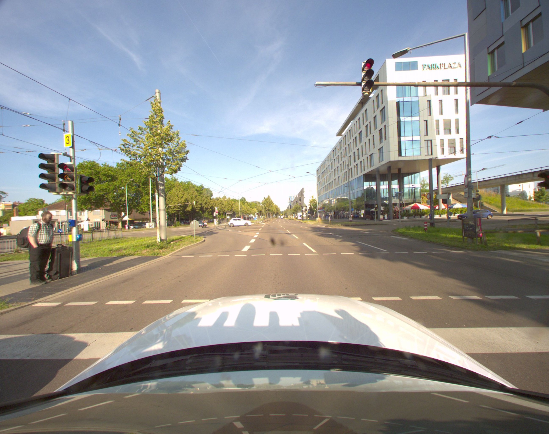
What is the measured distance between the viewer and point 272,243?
37.1 ft

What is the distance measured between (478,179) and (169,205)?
7231 centimetres

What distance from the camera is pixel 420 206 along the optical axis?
41.5 meters

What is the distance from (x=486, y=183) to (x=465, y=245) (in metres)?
47.4

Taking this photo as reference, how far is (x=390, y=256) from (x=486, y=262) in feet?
8.31

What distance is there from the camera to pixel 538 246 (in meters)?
8.21

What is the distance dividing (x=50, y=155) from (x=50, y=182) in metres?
0.73

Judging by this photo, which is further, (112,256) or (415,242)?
(415,242)

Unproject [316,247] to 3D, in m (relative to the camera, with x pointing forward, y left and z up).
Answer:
(9.75, -1.80, -1.47)

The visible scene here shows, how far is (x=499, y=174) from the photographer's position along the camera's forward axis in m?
38.6

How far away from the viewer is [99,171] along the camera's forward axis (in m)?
40.6

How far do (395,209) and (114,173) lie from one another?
59748 mm

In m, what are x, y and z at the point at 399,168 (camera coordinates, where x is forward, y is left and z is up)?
(43.05, -25.41, 9.71)

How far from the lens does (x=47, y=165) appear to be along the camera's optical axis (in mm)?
5697

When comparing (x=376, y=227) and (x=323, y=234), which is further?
(x=376, y=227)

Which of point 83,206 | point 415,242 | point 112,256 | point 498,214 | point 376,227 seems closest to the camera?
point 112,256

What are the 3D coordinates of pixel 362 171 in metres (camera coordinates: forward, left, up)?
(50.07, -20.48, 10.68)

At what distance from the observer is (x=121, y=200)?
49.7 metres

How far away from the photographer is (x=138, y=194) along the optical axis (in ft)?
160

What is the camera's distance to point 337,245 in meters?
10.1

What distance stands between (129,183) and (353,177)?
54.6 metres

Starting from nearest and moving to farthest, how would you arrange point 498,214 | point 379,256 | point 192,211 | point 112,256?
point 379,256
point 112,256
point 498,214
point 192,211

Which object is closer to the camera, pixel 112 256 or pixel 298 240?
pixel 112 256
